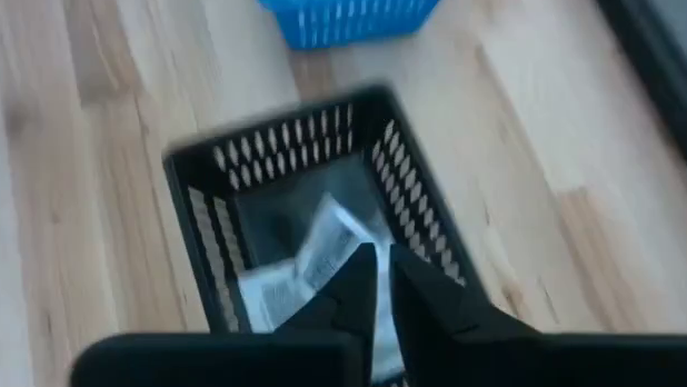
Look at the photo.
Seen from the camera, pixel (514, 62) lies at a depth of 0.244 m.
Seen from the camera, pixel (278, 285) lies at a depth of 0.194 m.
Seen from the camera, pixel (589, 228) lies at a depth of 0.219 m.
